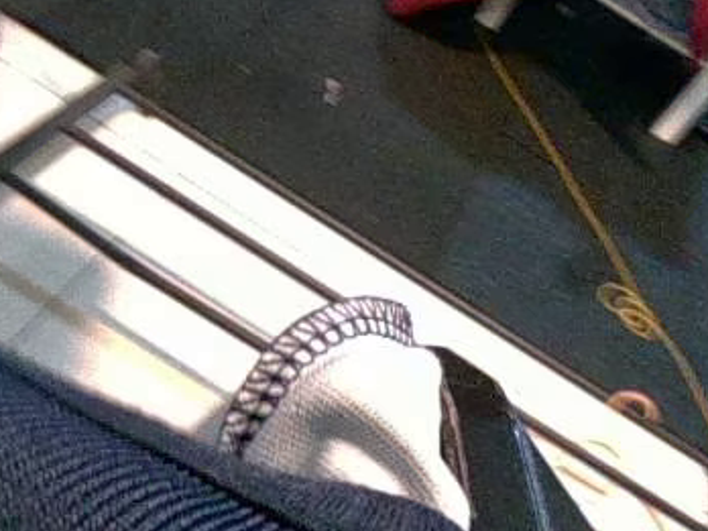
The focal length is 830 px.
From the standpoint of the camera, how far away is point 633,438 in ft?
3.597

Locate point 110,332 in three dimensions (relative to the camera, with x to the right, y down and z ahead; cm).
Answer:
(-27.0, 7.5, 90.3)

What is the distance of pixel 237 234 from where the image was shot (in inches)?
36.75

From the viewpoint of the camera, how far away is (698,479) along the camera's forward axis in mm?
1102

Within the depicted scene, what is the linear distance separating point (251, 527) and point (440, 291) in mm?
1054

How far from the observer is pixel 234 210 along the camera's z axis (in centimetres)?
106.2

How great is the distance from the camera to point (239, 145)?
1.127 m

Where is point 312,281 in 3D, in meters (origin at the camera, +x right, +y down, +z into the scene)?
(-0.047, 0.019, 0.932)

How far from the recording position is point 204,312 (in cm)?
89.8

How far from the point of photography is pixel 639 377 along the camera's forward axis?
3.831 ft

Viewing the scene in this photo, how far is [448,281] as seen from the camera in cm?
113.2

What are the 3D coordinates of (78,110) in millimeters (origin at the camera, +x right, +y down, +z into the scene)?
(-302, -170, 887)

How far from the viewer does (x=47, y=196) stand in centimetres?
92.2
